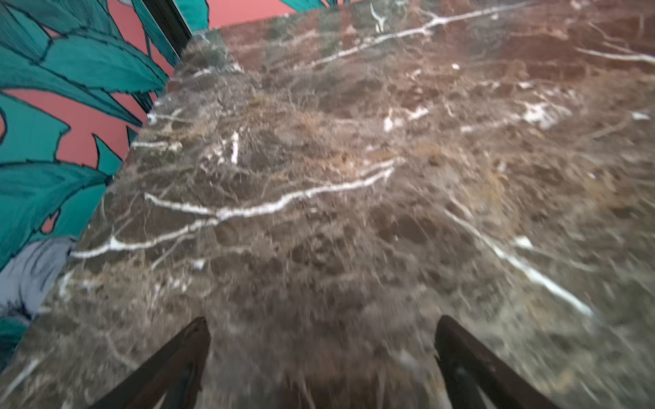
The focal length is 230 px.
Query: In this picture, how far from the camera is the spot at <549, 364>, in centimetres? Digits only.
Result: 11.4
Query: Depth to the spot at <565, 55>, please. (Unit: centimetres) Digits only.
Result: 21.3
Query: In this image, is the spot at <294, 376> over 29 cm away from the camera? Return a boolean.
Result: False
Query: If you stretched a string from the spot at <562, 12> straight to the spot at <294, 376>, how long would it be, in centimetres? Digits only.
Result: 40.4
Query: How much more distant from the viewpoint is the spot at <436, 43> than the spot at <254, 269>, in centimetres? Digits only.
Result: 9.0
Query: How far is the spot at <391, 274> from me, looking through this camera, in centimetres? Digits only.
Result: 14.7
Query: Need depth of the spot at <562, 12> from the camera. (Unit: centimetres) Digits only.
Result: 24.3
